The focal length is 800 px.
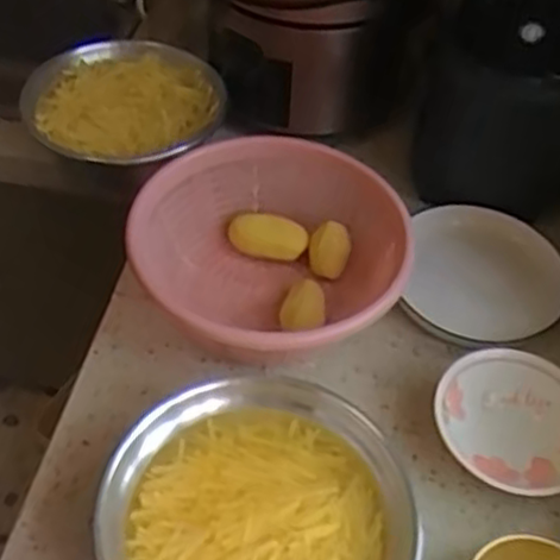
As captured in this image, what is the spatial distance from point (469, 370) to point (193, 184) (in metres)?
0.345

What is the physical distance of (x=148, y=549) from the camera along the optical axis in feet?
2.145

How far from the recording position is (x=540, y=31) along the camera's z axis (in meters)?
0.798

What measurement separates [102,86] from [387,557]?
0.658 metres

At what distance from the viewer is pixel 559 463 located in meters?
0.770

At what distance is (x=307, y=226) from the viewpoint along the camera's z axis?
3.016ft

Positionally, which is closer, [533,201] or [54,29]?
[533,201]

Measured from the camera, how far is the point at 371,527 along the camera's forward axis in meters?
0.680

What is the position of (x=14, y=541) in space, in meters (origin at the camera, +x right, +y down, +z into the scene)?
(-0.232, 0.227, 0.708)

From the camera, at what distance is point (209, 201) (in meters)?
0.918

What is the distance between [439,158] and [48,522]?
67.9 cm

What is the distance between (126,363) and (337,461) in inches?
9.77

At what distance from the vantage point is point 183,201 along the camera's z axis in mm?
868

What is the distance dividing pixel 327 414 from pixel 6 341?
44.27 inches

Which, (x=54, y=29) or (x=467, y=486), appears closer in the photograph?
(x=467, y=486)

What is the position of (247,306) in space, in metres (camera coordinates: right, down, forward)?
(-0.036, 0.029, 0.902)

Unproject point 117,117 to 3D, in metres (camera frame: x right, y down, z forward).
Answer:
(-0.201, -0.201, 0.972)

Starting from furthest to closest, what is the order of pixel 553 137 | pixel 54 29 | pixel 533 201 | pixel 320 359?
pixel 54 29 → pixel 533 201 → pixel 553 137 → pixel 320 359

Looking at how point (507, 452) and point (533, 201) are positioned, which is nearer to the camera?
point (507, 452)

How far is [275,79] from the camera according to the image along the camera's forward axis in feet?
3.217

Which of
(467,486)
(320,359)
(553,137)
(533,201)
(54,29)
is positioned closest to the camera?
(467,486)

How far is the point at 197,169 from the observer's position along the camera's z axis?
2.879 feet

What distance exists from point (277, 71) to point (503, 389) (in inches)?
18.00
